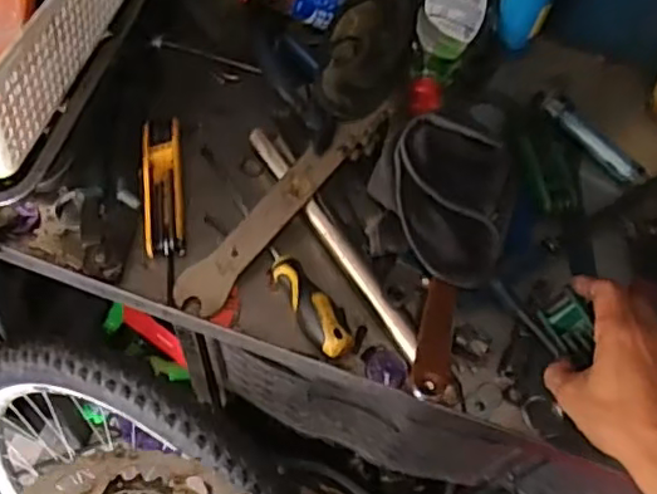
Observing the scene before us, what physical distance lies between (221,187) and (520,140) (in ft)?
0.93

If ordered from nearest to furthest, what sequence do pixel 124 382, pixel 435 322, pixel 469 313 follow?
pixel 435 322 < pixel 469 313 < pixel 124 382

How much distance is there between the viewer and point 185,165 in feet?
2.30

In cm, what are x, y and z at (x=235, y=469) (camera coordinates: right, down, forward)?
(-10.3, 24.7, 77.1)

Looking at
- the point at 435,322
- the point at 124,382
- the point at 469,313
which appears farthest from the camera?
the point at 124,382

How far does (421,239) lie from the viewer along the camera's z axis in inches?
24.86

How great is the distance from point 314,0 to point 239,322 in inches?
12.42

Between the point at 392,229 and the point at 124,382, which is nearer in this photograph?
the point at 392,229

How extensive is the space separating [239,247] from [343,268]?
9.4 cm

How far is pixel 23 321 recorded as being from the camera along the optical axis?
0.98 meters

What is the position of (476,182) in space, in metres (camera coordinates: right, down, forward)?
(0.130, -0.053, 0.682)

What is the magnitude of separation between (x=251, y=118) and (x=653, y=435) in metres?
0.46

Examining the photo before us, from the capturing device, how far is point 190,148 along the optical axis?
2.328 ft

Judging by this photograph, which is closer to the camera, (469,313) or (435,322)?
(435,322)

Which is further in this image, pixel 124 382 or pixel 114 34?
pixel 124 382

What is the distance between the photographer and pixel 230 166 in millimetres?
706

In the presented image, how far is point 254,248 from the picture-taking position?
2.121ft

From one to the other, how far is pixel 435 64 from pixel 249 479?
46.5cm

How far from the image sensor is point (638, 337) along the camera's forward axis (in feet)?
1.63

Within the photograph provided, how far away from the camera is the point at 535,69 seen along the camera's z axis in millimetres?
805

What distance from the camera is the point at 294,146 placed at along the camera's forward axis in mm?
706

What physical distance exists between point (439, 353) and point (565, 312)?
10.4 centimetres

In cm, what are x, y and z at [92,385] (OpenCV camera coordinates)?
(-27.5, 16.0, 80.8)
